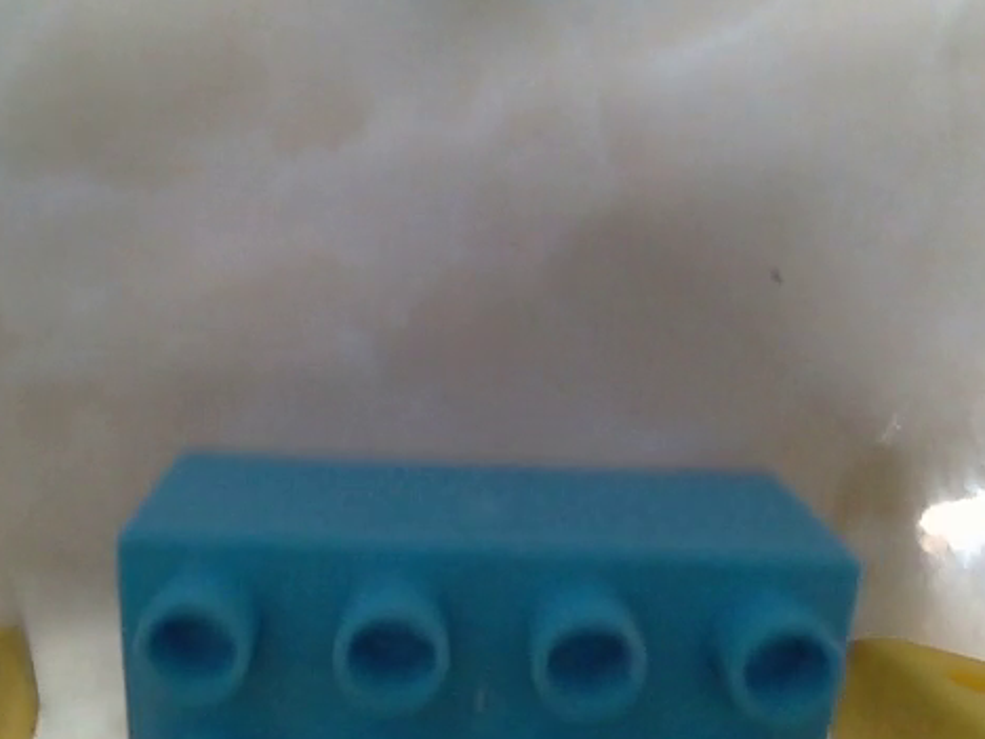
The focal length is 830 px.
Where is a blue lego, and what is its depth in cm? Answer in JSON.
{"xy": [384, 655], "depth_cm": 7.1}
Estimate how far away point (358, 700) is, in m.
0.07
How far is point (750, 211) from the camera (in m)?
0.08
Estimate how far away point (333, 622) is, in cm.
7.0
